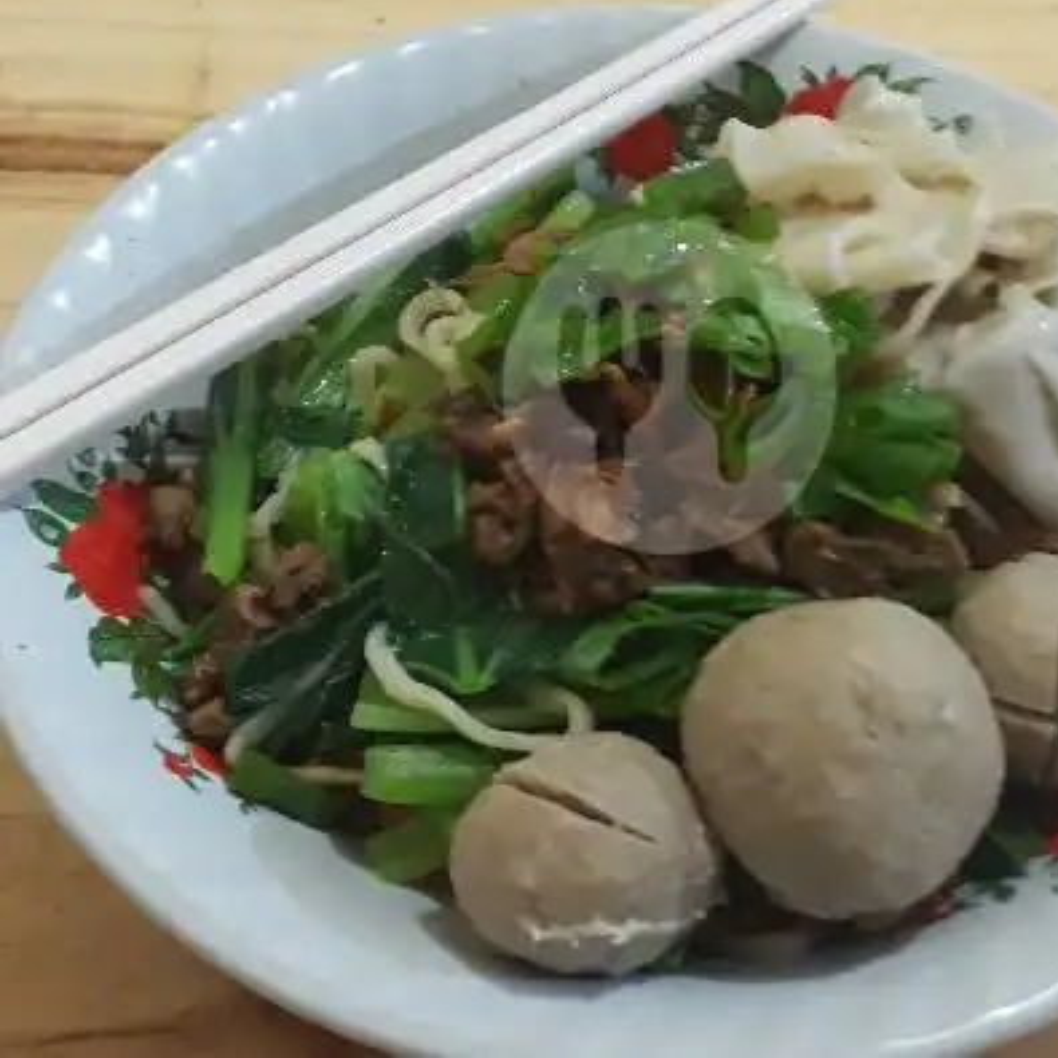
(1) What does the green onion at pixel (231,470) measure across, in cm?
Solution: about 0.7 centimetres
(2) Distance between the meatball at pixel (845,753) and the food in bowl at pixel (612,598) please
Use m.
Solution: about 0.050 metres
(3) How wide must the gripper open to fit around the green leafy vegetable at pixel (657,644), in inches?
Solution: about 0.6 inches
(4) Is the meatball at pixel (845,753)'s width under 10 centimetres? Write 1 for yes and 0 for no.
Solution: 1
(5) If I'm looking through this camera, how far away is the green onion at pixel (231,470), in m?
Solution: about 0.464 metres
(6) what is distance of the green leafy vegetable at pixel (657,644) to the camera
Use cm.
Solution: about 43.5 centimetres
